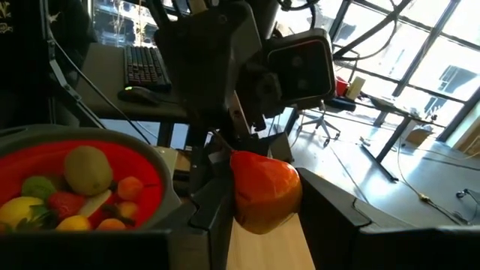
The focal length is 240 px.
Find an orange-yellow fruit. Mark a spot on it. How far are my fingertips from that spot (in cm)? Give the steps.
Where the fingertips would meet: pixel (268, 176), depth ~ 10.9 cm
Orange-yellow fruit: pixel (110, 224), depth ~ 25.0 cm
Ahead = object depth - fingertip depth = 25.0 - 10.9 = 14.1 cm
Right of the fingertips ~ -14.9 cm
Down from the fingertips ~ 7.4 cm
Total distance = sqrt(ahead**2 + right**2 + down**2) = sqrt(14.1**2 + (-14.9)**2 + 7.4**2) = 21.8 cm
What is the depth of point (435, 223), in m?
2.38
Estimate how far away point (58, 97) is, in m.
0.43
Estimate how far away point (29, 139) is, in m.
0.29
